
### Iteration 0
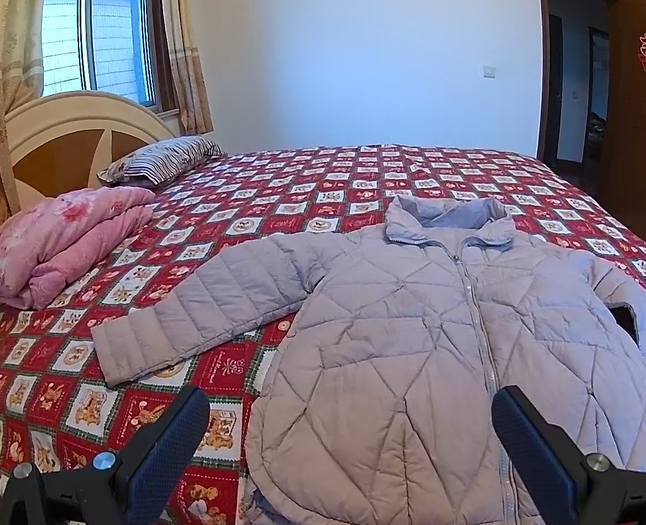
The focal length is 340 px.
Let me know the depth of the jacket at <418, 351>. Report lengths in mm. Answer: 364
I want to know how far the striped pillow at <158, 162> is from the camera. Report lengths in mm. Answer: 1288
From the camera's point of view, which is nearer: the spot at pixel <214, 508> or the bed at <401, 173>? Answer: spot at pixel <214, 508>
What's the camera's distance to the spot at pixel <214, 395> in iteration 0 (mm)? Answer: 382

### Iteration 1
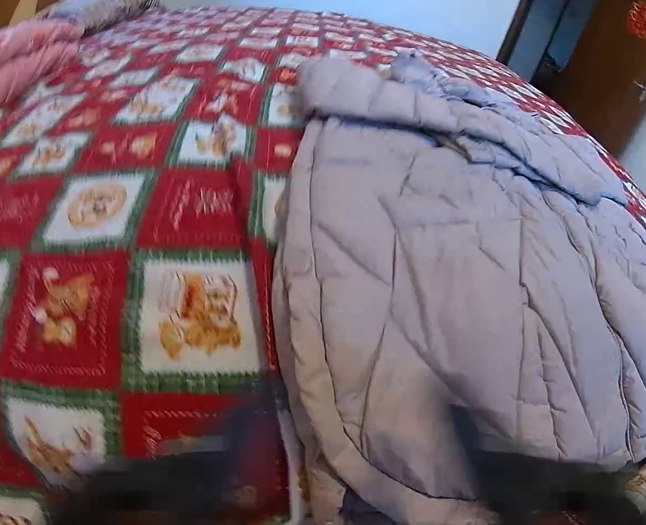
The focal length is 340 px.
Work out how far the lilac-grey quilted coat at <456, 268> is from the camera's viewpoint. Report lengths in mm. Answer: 189
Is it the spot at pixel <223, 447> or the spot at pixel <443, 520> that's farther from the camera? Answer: spot at pixel <443, 520>
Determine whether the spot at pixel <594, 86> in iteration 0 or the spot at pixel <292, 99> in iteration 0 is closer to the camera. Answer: spot at pixel <292, 99> in iteration 0
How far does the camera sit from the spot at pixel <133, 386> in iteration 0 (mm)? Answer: 392

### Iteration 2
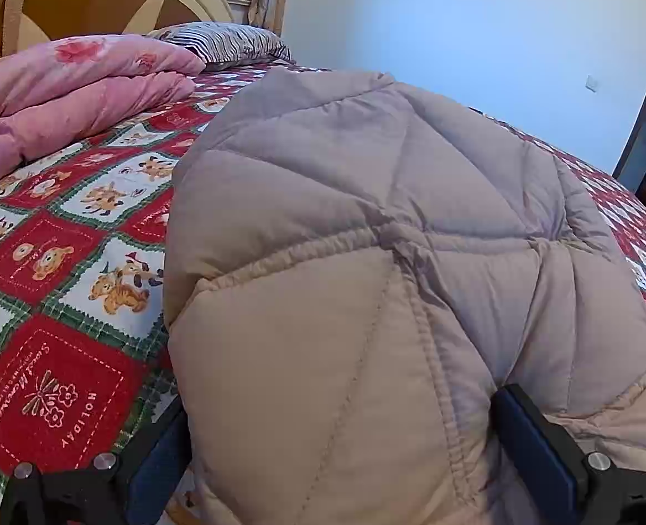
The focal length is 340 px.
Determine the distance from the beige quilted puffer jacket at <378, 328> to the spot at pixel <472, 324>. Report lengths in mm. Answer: 29
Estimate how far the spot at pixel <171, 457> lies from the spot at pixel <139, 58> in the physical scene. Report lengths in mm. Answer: 633
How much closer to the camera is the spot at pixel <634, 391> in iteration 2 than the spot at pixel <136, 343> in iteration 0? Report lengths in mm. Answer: 362
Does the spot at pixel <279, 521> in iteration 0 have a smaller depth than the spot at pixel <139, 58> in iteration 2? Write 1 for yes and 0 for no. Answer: 1
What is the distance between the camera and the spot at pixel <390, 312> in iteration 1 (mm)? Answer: 162
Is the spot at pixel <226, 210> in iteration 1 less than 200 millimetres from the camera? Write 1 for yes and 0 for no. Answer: 0
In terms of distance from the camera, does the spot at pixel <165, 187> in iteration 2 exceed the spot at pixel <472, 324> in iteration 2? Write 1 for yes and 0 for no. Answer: 1
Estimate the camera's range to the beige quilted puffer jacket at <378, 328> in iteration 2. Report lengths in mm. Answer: 84
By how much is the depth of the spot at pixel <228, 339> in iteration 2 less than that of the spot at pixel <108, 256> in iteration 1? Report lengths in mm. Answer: 116
